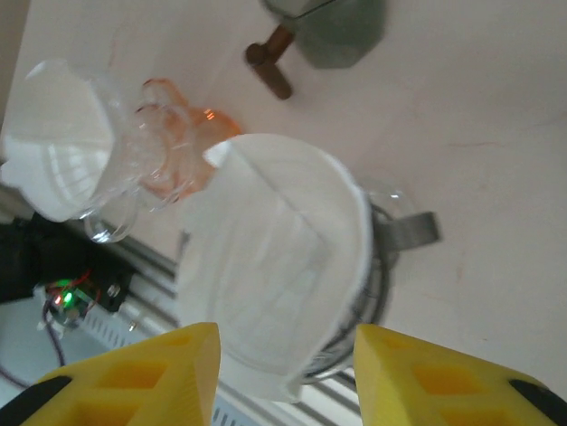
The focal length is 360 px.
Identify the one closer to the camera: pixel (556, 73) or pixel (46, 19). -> pixel (556, 73)
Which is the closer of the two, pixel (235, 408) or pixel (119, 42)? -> pixel (235, 408)
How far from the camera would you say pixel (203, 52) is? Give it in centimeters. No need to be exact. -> 40 cm
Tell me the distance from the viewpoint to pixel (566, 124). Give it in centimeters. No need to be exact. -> 27 cm
